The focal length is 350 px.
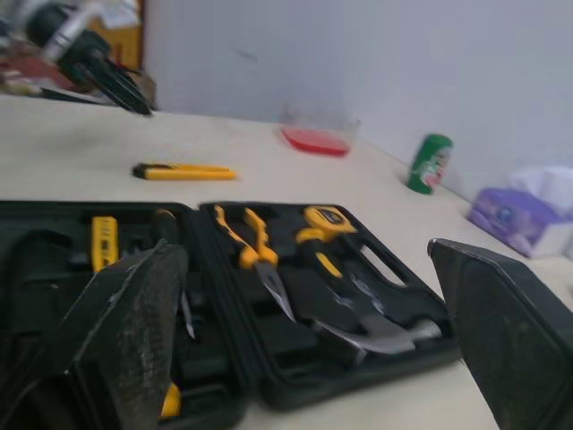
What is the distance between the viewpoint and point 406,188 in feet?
2.367

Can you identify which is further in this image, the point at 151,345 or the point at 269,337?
the point at 269,337

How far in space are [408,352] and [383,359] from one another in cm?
2.9

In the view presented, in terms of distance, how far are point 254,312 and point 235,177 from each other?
0.323m

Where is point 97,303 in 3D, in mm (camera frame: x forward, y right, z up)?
(63, -33, -16)

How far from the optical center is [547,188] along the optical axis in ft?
2.001

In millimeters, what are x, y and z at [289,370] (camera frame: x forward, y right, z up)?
(235, 2, -104)

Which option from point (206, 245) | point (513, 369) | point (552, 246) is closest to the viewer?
point (513, 369)

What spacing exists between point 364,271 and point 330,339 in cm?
11.8

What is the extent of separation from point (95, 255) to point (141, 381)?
24.6 centimetres

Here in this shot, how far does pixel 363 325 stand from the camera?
0.293 m

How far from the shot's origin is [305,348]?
248mm

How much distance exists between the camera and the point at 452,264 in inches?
3.56

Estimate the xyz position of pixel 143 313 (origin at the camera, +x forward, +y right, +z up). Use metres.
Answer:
(0.069, -0.027, -0.020)

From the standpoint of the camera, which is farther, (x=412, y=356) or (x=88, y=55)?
(x=88, y=55)

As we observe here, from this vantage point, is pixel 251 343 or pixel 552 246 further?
pixel 552 246

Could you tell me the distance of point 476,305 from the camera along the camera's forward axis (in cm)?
7.8

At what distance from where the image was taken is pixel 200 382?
21.3cm

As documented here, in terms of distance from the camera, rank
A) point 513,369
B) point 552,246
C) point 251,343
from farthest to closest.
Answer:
point 552,246 → point 251,343 → point 513,369

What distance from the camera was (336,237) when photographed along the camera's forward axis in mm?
412

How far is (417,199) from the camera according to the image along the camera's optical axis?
68.4 cm

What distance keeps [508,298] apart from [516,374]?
1.4cm

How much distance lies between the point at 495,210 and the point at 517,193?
5.2cm
